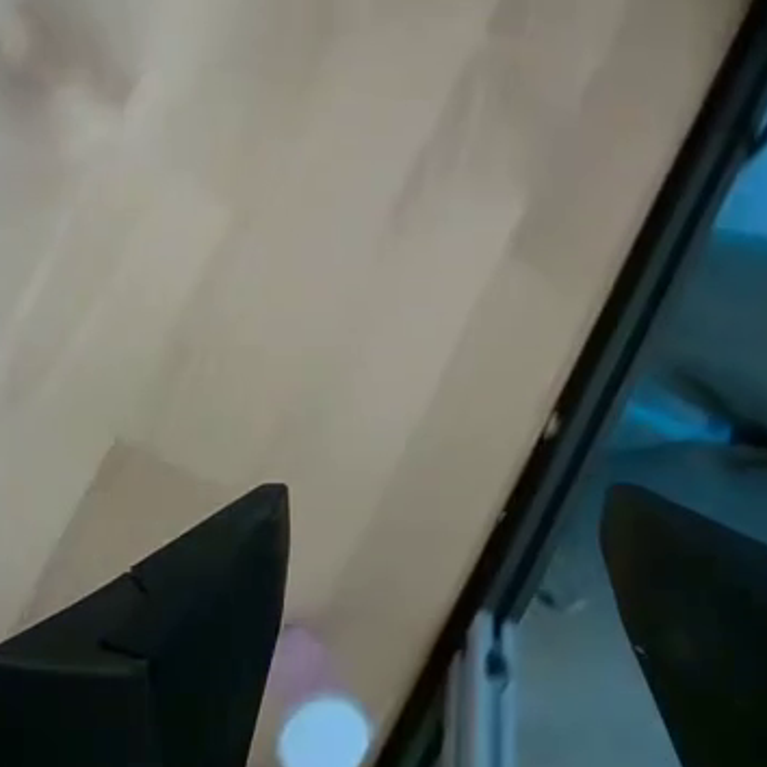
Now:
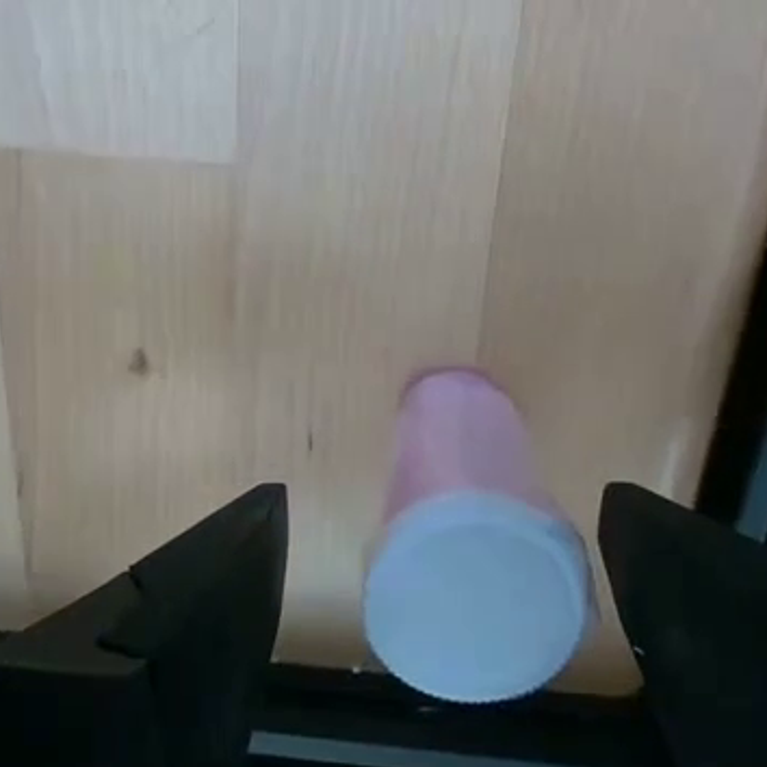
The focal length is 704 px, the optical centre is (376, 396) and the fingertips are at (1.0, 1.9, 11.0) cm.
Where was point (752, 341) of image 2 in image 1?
[441, 645]
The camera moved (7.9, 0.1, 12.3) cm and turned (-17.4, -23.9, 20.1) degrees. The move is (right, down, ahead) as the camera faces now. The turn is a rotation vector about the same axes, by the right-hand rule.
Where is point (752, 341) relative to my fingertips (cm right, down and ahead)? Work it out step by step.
Match in image 1: (441, 645)
Lens distortion: too large to triangulate
Depth ≈ 13.5 cm
Right of the camera = (x - centre x) * depth / focal length = (752 - 376) * 13.5 / 704 = 7.2 cm
Down from the camera = (y - centre y) * depth / focal length = (341 - 396) * 13.5 / 704 = -1.1 cm
From the fingertips = (right, down, depth) - fingertips = (7.2, -1.1, 13.5) - (1.0, 1.9, 11.0) = (6.2, -3.0, 2.5) cm
Would the fingertips close on that exact spot? no
